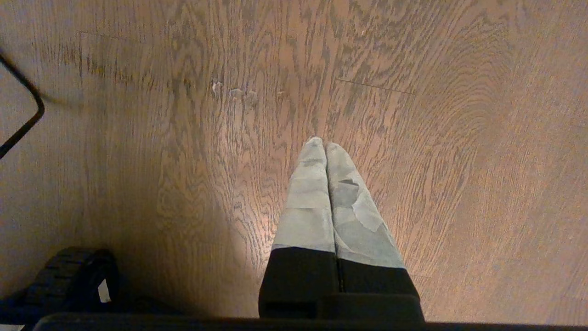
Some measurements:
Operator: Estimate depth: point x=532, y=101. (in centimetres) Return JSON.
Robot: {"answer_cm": 49}
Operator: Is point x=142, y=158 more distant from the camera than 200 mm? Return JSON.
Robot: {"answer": true}
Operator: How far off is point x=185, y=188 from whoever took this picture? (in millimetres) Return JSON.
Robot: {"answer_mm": 524}
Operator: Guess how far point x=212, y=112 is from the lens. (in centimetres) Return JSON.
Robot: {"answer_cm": 49}
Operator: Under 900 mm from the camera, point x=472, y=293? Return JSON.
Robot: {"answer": true}
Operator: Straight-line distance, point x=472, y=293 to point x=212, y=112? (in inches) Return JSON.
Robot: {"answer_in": 24}
